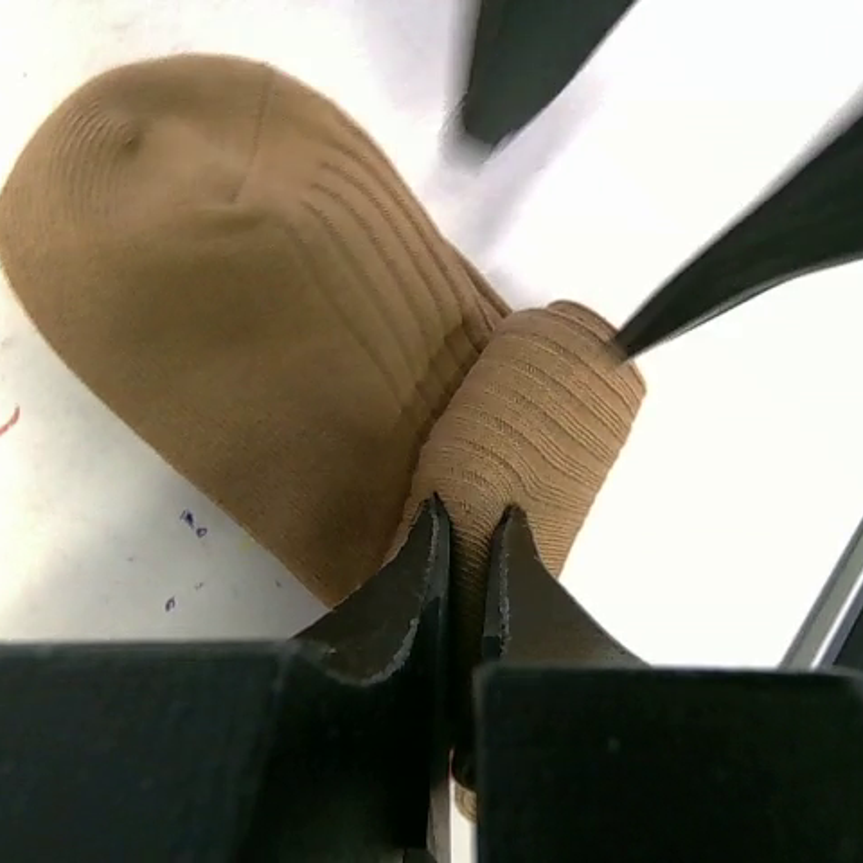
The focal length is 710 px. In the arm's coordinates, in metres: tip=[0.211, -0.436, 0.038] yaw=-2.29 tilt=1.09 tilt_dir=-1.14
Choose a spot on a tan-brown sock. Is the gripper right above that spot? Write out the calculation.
Tan-brown sock: pixel (214, 247)
Spot straight below the gripper: (418, 513)
Error right in the image ~ -0.054 m
Error up in the image ~ 0.051 m
Image right, in the arm's axes = (cos(yaw), sin(yaw)) = (cos(-2.29), sin(-2.29)) = (-0.659, -0.752)
Image up, in the arm's axes = (-sin(yaw), cos(yaw)) = (0.752, -0.659)
Move = error right * image right + error up * image up = -0.054 * (-0.659, -0.752) + 0.051 * (0.752, -0.659) = (0.074, 0.007) m
Target = tip + move = (0.211, -0.436) + (0.074, 0.007) = (0.285, -0.429) m
Length of the move = sqrt(0.074**2 + 0.007**2) = 0.074 m
Lined up (within 0.02 m)? 0.074 >= 0.02, so no
